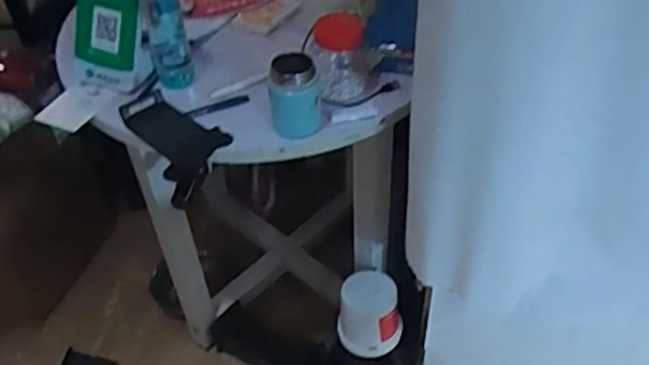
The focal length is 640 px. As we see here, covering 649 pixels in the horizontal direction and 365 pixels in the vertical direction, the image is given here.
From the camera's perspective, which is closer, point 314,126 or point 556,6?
point 556,6

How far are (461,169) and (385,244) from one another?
44.1cm

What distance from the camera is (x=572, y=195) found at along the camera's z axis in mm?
818

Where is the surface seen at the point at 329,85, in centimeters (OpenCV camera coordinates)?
(0.7, -14.5, 96.8)

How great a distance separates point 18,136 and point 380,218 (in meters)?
0.666

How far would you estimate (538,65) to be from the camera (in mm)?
703

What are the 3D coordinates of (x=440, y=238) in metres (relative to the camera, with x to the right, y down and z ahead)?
(0.166, 0.080, 0.923)

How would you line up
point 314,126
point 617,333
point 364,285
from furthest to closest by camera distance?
1. point 364,285
2. point 617,333
3. point 314,126

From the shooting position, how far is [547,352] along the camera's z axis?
1.137m

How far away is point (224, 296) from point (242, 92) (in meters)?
0.599

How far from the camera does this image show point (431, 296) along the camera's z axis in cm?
112.6

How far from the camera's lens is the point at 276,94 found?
33.57 inches

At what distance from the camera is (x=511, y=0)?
25.59 inches

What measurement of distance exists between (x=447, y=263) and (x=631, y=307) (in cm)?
30.3

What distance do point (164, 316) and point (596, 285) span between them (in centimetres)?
93.9

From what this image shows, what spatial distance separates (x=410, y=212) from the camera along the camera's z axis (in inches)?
38.34

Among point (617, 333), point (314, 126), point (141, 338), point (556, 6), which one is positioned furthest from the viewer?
point (141, 338)

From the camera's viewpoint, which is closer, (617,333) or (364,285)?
(617,333)

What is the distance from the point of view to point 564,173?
797mm

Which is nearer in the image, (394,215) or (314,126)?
(314,126)

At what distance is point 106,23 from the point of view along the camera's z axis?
0.964 metres

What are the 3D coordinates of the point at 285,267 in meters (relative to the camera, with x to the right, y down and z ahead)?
(-0.093, 0.205, 1.543)

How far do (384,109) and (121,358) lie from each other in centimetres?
89.0
